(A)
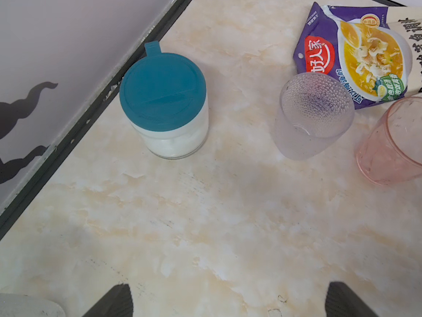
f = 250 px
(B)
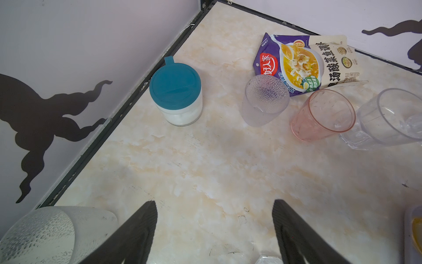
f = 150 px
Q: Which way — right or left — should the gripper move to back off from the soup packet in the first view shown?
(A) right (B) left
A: B
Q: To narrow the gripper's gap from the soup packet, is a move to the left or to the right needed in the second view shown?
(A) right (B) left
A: A
